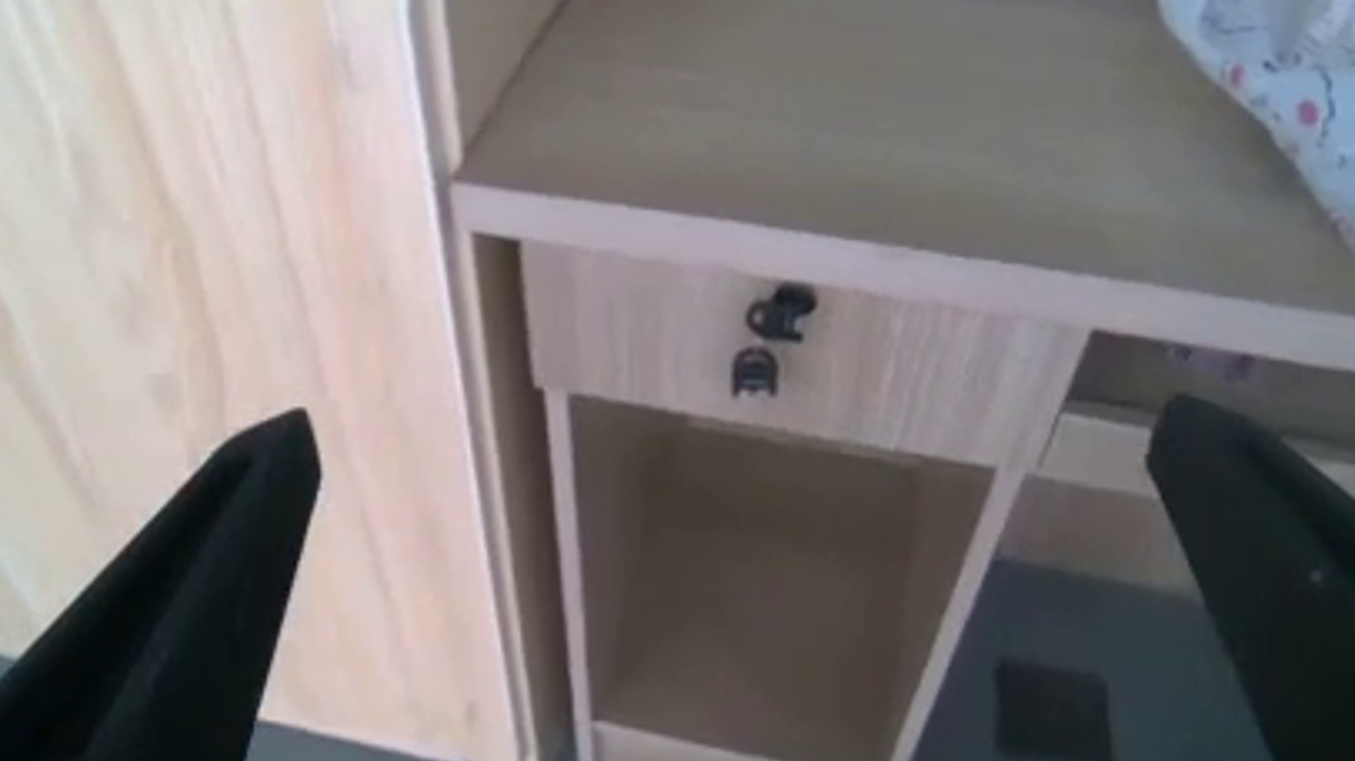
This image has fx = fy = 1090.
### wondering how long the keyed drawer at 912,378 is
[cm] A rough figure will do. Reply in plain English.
I'd say 28 centimetres.

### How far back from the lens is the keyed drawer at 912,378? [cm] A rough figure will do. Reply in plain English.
It's roughly 56 centimetres from the lens.

